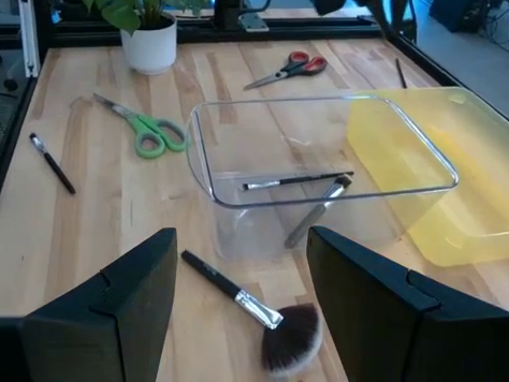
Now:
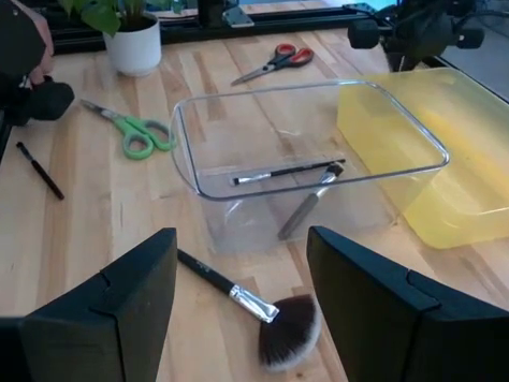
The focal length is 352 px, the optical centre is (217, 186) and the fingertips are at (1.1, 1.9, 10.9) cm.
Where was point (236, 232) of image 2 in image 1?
[244, 238]
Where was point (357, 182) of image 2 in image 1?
[365, 198]
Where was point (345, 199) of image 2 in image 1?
[352, 212]
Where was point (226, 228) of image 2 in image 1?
[234, 233]
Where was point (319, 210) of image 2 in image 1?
[325, 219]
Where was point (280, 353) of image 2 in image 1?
[283, 360]
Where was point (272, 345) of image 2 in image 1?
[275, 351]
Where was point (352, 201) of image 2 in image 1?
[359, 214]
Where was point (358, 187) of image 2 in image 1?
[365, 202]
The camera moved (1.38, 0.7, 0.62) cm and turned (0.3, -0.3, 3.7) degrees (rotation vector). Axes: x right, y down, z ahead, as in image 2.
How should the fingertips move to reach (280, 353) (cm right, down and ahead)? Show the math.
In image 1: (283, 360)
Lens distortion: small
With the camera's turn undone = (283, 360) rotated by (-0.3, 0.3, -3.7) degrees = (296, 358)
Parallax in x = 296 - 280 = 16 px
Pixels from centre = 296 - 217 = 79 px
Depth = (focal length * move right - pixels from centre * move ahead) / parallax = (352 * 1.38 - 79 * 0.62) / 16 = (485.76 - 48.98) / 16 = 436.78 / 16 = 27.3 cm
Right of the camera = (x - centre x) * depth / focal length = (280 - 217) * 27.3 / 352 = 4.9 cm
Down from the camera = (y - centre y) * depth / focal length = (353 - 186) * 27.3 / 352 = 13.0 cm
Offset = (right, down, depth) - fingertips = (4.9, 13.0, 27.3) - (1.1, 1.9, 10.9) = (3.8, 11.1, 16.4) cm
If I closed now, would that point be between the fingertips? no
